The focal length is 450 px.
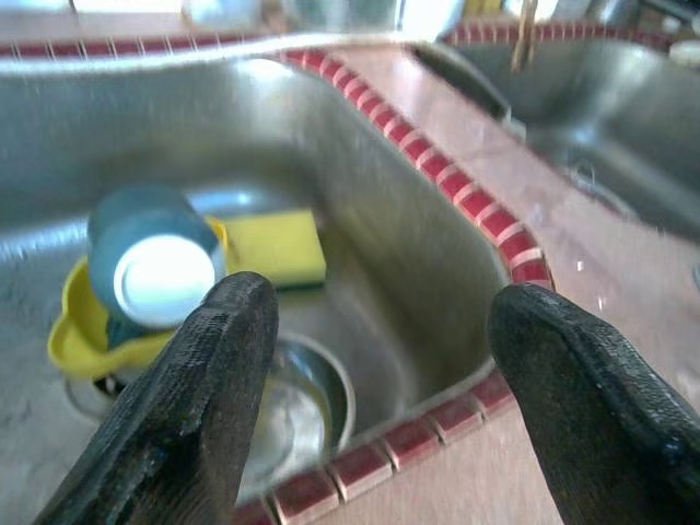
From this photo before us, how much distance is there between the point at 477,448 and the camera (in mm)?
150

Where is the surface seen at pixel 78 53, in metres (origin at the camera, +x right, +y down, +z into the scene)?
(-0.193, -0.145, 0.307)

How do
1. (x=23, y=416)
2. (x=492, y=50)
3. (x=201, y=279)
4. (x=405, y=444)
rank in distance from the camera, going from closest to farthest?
(x=405, y=444) → (x=201, y=279) → (x=23, y=416) → (x=492, y=50)

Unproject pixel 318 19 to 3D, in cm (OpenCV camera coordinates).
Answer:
(-2.8, -19.0, 34.7)

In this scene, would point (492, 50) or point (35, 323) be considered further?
point (492, 50)

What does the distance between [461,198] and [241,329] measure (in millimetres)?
209

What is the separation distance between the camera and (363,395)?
12.95 inches

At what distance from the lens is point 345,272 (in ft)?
1.279

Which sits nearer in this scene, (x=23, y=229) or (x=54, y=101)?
(x=54, y=101)

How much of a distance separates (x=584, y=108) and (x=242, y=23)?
1.638 ft

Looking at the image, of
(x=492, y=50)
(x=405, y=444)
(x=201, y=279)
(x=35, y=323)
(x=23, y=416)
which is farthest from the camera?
(x=492, y=50)

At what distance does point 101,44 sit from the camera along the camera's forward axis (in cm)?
31.9

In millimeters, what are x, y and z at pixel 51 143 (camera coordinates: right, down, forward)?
(-224, -86, 325)

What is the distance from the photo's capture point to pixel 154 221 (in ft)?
0.853

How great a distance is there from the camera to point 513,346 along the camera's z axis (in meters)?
0.093

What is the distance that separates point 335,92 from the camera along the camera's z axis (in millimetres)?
348

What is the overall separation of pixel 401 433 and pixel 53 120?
327 mm

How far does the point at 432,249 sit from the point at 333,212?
134mm

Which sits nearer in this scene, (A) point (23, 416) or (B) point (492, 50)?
(A) point (23, 416)

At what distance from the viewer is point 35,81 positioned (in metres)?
0.295

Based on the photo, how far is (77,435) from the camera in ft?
0.940

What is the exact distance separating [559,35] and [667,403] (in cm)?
59.2
